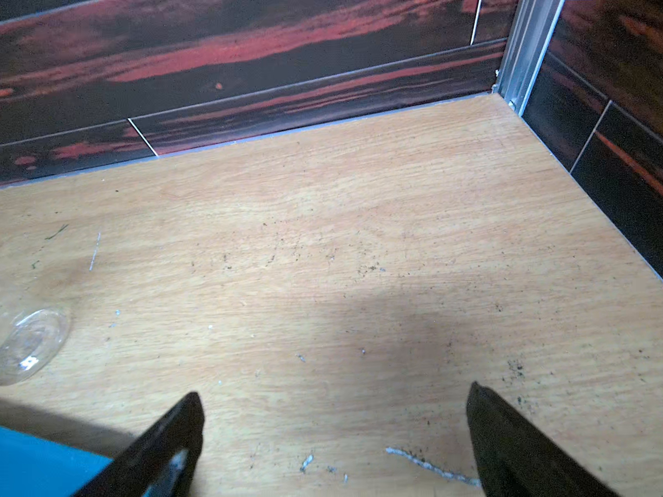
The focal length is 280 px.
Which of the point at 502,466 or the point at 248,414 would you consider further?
the point at 248,414

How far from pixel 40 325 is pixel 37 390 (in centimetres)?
5.6

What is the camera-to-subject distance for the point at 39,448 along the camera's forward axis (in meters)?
0.180

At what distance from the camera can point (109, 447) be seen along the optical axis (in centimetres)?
17.9

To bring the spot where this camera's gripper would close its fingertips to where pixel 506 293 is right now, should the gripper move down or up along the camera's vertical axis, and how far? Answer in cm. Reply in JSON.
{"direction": "up", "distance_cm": 2.0}

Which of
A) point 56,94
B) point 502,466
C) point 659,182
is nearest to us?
point 502,466

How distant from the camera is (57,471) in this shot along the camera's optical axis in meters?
0.173

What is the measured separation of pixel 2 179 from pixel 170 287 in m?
0.444

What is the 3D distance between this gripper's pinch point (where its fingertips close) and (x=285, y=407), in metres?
0.098

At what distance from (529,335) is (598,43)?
28.7cm

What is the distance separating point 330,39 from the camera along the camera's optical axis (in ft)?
1.079

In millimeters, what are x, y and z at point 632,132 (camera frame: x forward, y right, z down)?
(249, 272, -98)

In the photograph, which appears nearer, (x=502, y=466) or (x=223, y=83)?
(x=502, y=466)

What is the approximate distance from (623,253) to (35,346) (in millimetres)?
466

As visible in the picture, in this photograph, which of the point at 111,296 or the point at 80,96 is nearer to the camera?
the point at 111,296

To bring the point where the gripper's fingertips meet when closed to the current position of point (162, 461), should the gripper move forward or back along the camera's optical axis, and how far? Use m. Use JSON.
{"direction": "back", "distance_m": 0.019}

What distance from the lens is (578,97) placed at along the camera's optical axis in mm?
298

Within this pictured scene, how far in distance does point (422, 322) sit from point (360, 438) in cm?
8.0

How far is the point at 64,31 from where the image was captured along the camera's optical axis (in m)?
0.304

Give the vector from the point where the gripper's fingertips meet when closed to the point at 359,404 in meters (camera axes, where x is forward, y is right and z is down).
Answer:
(0.077, 0.017, 0.040)

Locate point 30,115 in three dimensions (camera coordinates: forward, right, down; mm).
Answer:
(368, -398, -164)

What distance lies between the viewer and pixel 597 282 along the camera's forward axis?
197mm

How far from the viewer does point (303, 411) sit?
0.575 ft

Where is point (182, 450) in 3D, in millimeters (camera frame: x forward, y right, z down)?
(86, -46, 58)

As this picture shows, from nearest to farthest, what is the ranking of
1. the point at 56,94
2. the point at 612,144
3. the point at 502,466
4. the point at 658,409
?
the point at 502,466 < the point at 658,409 < the point at 612,144 < the point at 56,94

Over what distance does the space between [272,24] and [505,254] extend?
0.331 meters

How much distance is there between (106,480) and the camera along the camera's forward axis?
6.2 centimetres
